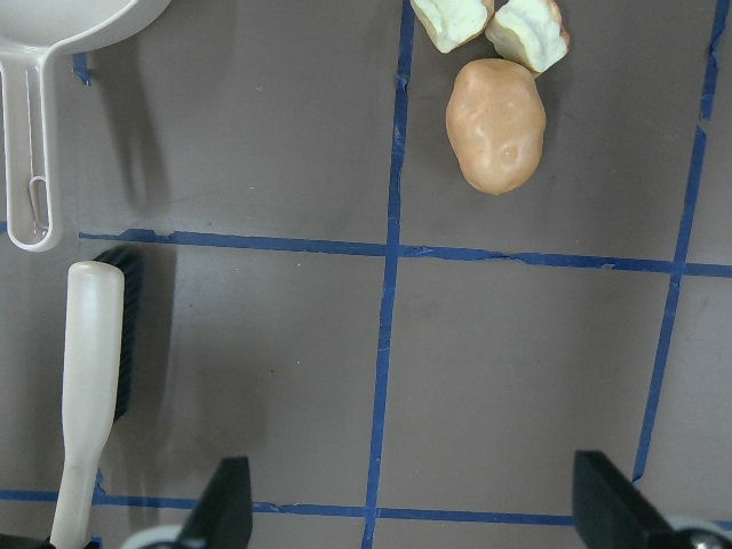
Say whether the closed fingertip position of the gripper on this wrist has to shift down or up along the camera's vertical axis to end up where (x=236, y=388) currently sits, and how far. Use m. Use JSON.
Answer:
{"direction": "down", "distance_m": 0.039}

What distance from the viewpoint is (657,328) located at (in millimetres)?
446

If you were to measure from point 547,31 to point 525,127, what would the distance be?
7.1cm

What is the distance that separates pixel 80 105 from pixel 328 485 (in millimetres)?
371

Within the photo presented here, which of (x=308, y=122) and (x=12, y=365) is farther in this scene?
(x=12, y=365)

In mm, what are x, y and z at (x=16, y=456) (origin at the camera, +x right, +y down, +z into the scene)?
(-306, 159, 460)

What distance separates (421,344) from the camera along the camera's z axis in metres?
0.446

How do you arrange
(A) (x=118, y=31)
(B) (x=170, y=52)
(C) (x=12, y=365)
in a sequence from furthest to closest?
1. (C) (x=12, y=365)
2. (B) (x=170, y=52)
3. (A) (x=118, y=31)

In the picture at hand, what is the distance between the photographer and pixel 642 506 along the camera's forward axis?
0.376 ft

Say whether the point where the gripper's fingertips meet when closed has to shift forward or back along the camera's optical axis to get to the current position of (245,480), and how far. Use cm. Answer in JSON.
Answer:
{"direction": "back", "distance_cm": 1.9}

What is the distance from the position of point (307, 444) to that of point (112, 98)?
1.048ft

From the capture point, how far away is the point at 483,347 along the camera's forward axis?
447 mm

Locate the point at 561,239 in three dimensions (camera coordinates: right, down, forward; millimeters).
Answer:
(155, -28, 429)

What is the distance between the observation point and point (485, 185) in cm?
37.5

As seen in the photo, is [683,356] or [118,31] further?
[683,356]

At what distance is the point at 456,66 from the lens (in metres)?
0.400

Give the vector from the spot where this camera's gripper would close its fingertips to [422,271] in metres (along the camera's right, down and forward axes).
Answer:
(0.032, -0.060, 0.273)

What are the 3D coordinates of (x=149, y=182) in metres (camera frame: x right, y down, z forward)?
(-0.171, -0.072, 0.415)

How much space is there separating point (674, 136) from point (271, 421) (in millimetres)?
400

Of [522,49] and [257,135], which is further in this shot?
[257,135]

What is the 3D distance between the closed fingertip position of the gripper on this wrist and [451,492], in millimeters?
348

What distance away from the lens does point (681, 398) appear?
1.509ft

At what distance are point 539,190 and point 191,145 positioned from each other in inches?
10.77

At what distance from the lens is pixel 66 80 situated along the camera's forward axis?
0.399 meters

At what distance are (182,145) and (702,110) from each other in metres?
0.403

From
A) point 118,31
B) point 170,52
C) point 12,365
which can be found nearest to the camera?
point 118,31

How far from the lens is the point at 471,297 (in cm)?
43.8
